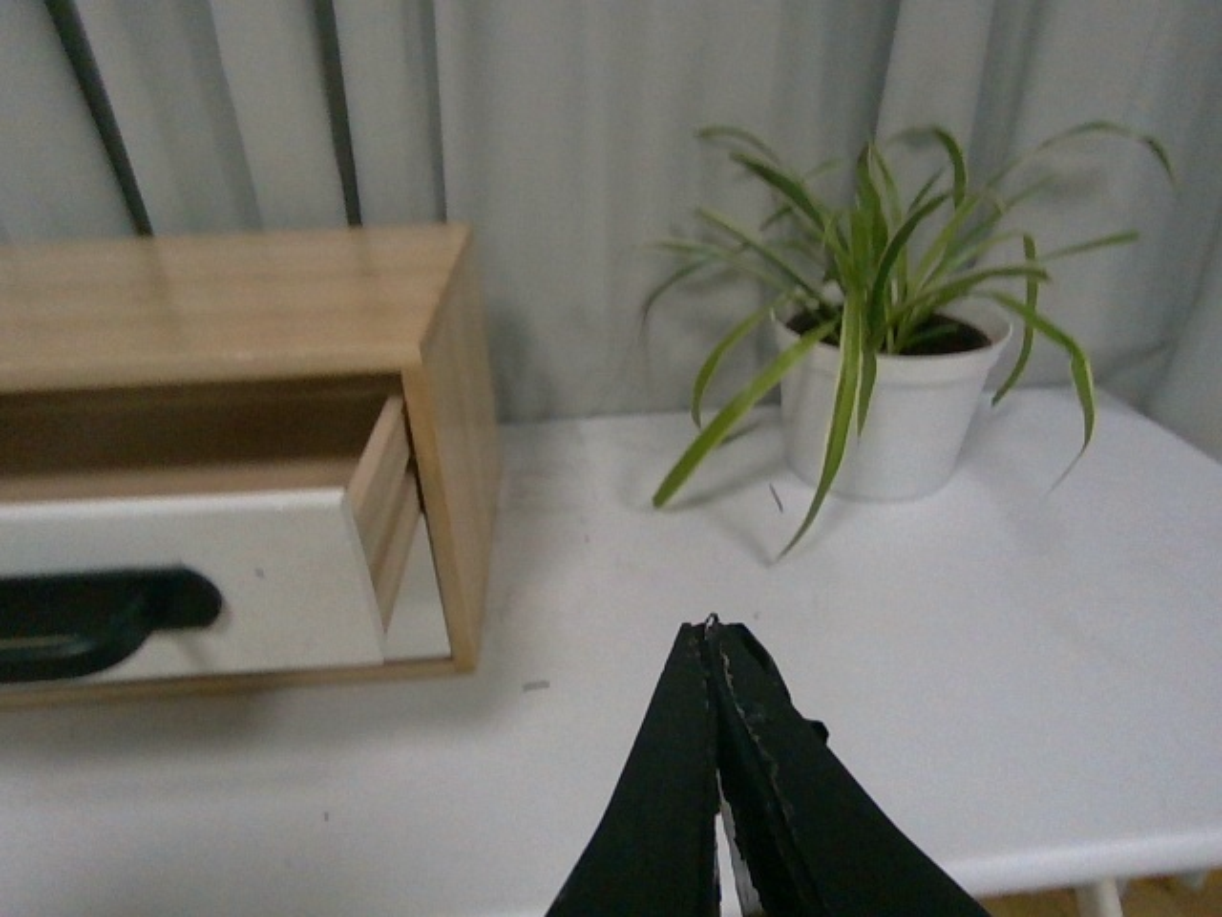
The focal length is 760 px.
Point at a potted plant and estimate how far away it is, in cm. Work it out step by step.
Position in the image: (892, 304)
Edges: (906, 132), (910, 495)
Span in pixels = sqrt((910 - 906)**2 + (495 - 132)**2) = 363 px
Actual span ~ 29.2 cm
Distance = focal length * actual span / span in pixels = 760 * 29.2 / 363 = 61.1 cm
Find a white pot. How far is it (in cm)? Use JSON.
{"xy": [927, 396], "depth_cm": 55.1}
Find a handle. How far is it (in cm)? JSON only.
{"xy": [69, 625], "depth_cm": 25.1}
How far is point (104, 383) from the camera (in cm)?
34.6
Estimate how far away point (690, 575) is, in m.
0.536
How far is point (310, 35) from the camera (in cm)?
53.3
